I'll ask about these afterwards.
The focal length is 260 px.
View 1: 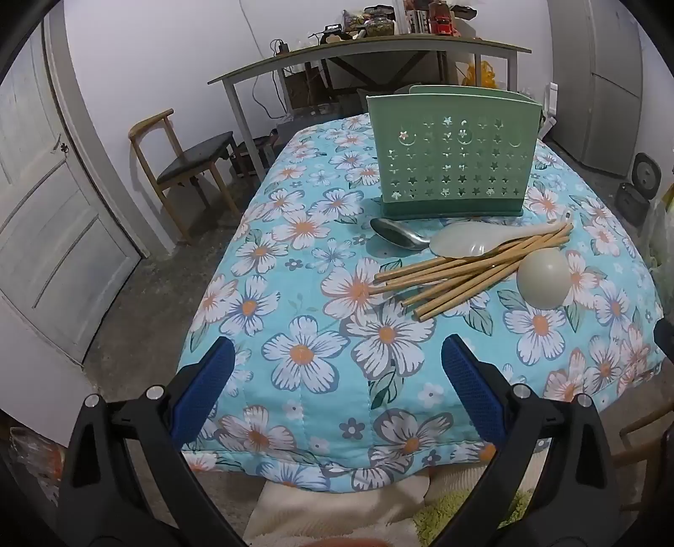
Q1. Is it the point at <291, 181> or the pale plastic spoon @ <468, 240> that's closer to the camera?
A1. When the point at <291, 181> and the pale plastic spoon @ <468, 240> are compared by distance to the camera, the closer is the pale plastic spoon @ <468, 240>.

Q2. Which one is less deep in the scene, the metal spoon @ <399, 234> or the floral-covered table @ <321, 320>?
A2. Comparing the metal spoon @ <399, 234> and the floral-covered table @ <321, 320>, the smaller distance from the camera belongs to the floral-covered table.

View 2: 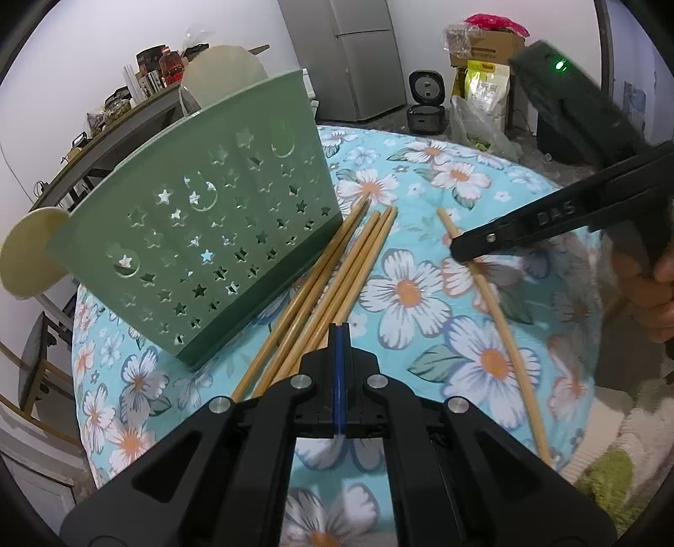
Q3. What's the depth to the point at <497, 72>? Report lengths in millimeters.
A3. The picture puts the point at <497, 72> at a depth of 946 millimetres.

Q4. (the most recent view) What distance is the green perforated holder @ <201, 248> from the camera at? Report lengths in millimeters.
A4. From the lens, the green perforated holder @ <201, 248> is about 142 millimetres away.

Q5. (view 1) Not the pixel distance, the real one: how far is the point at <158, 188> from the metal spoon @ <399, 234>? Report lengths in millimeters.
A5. A straight line from the point at <158, 188> to the metal spoon @ <399, 234> would be 1222 millimetres long.

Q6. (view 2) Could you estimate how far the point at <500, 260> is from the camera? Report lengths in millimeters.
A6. The camera sees the point at <500, 260> at a depth of 166 millimetres.

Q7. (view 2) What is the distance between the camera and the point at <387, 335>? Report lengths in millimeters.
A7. The point at <387, 335> lies at roughly 153 millimetres from the camera.

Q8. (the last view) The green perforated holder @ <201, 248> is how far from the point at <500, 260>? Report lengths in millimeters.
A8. distance from the point at <500, 260> to the green perforated holder @ <201, 248> is roughly 205 millimetres

